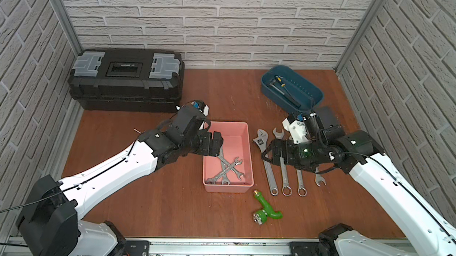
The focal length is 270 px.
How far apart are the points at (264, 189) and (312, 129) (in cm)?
35.9
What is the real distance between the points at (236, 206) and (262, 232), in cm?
10.7
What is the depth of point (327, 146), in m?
0.559
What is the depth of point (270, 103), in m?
1.107
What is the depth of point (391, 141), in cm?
93.4
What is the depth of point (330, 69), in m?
1.248
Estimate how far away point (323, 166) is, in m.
0.929
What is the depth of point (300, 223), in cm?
81.8
